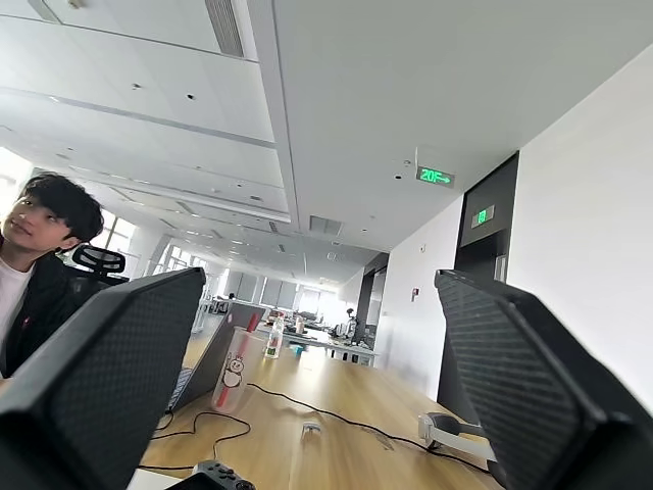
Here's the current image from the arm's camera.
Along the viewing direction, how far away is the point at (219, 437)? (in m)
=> roughly 0.545 m
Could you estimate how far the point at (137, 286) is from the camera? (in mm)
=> roughly 69 mm
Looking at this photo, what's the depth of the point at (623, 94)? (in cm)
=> roughly 155.5 cm
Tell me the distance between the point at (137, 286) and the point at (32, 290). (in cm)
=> roughly 108.8 cm
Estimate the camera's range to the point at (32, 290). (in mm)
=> roughly 839 mm
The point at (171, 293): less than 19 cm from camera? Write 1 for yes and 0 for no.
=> 1
